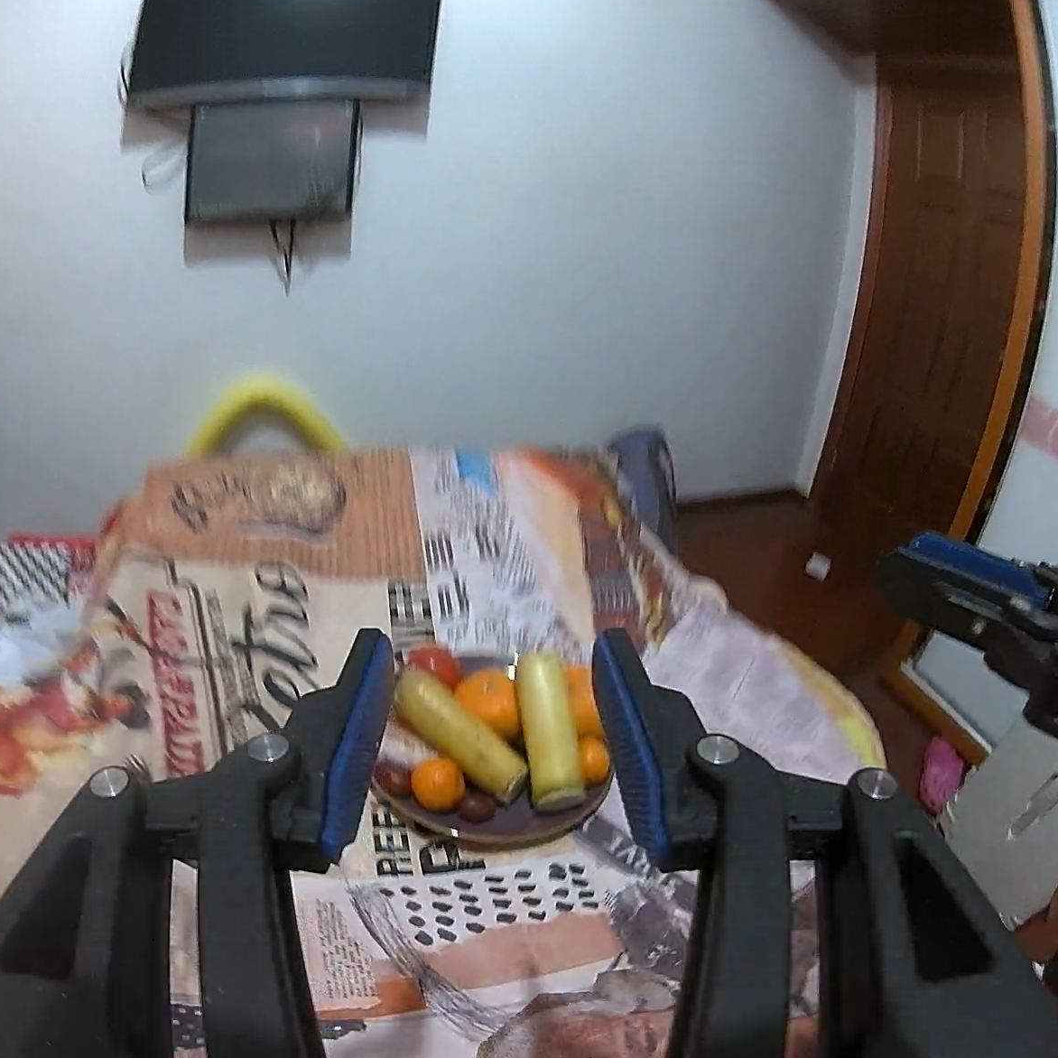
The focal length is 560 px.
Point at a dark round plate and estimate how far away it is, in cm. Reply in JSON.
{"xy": [517, 826], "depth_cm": 31.8}
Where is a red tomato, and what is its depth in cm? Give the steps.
Pixel: (447, 659)
Edges: (412, 650), (461, 676)
Span in the image = √((461 - 412)² + (676 - 650)²) = 55 px
Actual span ≈ 4.3 cm
Depth = focal length · actual span / span in the image = 560 · 4.3 / 55 = 43.8 cm
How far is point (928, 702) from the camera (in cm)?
103.5
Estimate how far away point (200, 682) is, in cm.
40.8
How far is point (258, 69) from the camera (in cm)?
86.3
